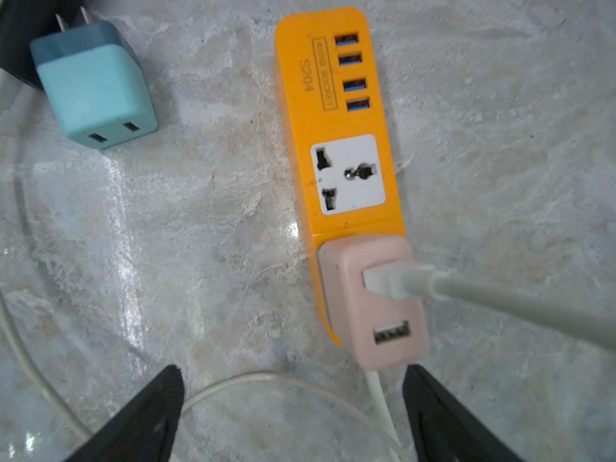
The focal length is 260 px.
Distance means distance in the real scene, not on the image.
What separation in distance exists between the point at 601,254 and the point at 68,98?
1.090 ft

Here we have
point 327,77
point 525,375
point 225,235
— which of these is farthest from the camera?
point 525,375

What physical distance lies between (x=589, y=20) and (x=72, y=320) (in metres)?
0.375

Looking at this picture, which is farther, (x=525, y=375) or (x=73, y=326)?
(x=525, y=375)

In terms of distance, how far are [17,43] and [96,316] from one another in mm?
137

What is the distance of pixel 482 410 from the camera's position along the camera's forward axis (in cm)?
17.6

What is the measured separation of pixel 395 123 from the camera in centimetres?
16.7

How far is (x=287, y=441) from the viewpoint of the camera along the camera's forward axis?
0.159m

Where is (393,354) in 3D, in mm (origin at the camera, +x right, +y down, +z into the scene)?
(28, 38, 87)

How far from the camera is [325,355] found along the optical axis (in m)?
0.161

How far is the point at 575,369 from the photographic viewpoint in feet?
0.607

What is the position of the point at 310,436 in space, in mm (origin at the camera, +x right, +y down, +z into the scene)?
(1, 119, 161)

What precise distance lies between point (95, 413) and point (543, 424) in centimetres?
28.5

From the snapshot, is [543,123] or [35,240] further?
[543,123]

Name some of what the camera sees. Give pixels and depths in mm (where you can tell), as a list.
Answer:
- pink adapter (377,308): 86 mm
- orange power strip (337,121): 130 mm
- white USB plug (387,281)
- teal adapter (91,92): 120 mm

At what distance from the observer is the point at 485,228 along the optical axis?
176mm

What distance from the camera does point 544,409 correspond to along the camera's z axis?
18.2 cm

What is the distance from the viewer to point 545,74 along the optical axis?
0.594 feet
